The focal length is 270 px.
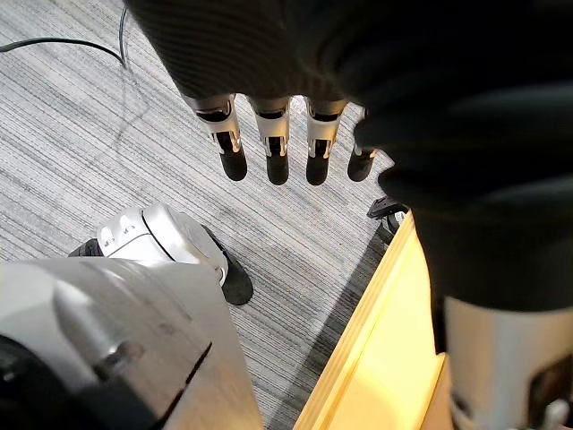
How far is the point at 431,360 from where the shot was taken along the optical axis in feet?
1.398

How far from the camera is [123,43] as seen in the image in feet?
1.746

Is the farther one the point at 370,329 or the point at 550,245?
the point at 370,329

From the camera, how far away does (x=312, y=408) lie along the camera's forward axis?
391mm

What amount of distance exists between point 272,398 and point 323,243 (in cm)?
33.9

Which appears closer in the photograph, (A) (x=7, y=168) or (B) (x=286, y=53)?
(B) (x=286, y=53)

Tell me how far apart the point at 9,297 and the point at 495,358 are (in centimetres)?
12.4

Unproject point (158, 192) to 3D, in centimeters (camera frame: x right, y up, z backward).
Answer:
(-27.1, 6.4, -53.1)

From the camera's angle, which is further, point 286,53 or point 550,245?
point 286,53

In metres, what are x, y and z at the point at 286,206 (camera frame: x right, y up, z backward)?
(-0.017, 0.041, -0.608)

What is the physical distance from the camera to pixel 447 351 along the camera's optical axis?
7.4 cm

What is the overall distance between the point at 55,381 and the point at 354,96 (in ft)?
0.317

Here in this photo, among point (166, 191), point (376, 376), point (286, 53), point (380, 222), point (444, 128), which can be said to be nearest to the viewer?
point (444, 128)

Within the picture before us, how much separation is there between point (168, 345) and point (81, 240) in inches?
20.31

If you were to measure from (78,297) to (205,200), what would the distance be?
49.6 cm

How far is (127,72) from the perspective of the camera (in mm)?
532

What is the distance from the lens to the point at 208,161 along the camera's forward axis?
0.566 meters

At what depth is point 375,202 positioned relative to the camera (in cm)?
66.4

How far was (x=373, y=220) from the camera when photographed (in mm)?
671

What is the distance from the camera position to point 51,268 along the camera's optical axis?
0.086m

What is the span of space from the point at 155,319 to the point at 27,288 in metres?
0.040

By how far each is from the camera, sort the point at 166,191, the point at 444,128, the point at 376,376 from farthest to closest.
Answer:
the point at 166,191, the point at 376,376, the point at 444,128

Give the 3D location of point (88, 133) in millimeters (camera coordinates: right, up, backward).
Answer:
(-392, 174, -506)
